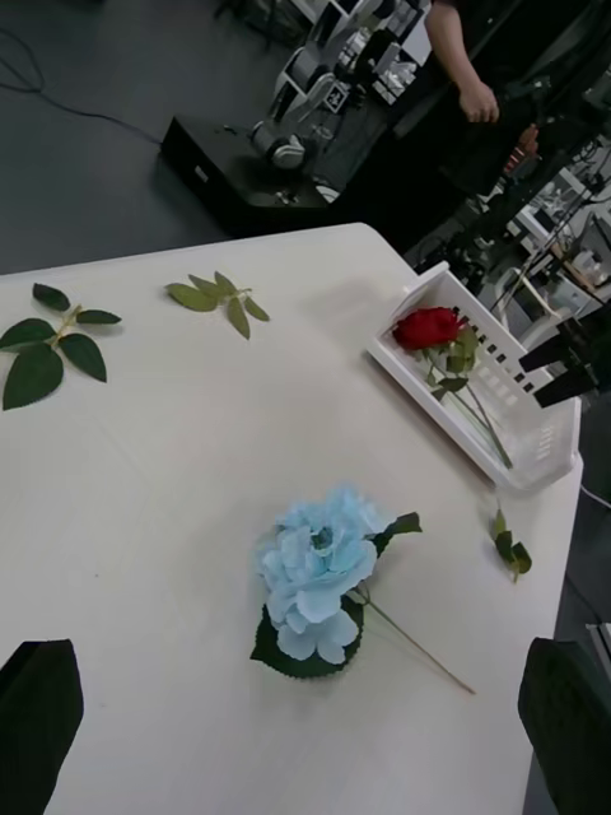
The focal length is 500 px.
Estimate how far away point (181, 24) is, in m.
3.498
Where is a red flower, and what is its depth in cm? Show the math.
Pixel: (428, 327)
Edge pixels: (424, 308), (432, 347)
Size in pixels = √((432 - 424)² + (347 - 308)²) = 40 px
Actual size ≈ 6.9 cm
Depth = focal length · actual size / size in pixels = 500 · 6.9 / 40 = 86.2 cm
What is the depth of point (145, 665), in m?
0.365
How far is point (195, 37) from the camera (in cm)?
351.3
